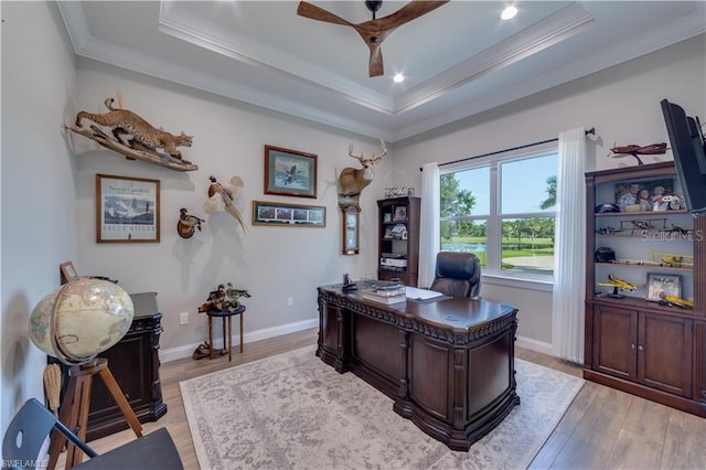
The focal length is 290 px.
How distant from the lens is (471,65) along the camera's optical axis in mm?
3244

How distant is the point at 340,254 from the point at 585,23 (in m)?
3.61

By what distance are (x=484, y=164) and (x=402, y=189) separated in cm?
125

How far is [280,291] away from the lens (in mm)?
3783

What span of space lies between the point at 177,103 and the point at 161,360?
2.71 meters

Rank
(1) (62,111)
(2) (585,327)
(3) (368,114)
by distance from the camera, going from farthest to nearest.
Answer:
(3) (368,114) > (2) (585,327) > (1) (62,111)

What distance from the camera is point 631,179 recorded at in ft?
8.06

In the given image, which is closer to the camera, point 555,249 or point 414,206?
point 555,249

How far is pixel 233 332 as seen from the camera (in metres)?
3.37

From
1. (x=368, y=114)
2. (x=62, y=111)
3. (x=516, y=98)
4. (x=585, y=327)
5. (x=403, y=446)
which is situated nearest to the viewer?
(x=403, y=446)

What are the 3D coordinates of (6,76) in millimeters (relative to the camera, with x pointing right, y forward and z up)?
(-1557, 1280, 710)

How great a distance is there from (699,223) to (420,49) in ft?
9.23

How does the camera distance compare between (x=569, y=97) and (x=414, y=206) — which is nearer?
(x=569, y=97)

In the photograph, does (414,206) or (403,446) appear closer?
(403,446)

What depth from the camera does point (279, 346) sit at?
3355 mm

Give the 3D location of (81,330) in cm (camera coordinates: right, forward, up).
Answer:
(-120, 126, -42)

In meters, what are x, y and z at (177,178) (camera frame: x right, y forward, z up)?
(-1.88, 3.05, 0.61)

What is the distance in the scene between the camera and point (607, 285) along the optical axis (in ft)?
8.66

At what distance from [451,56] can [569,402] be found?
348 centimetres

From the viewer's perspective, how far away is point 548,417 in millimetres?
2055

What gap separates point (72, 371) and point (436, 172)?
4.17 metres

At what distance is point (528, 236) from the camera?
3.44m

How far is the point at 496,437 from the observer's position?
187 cm
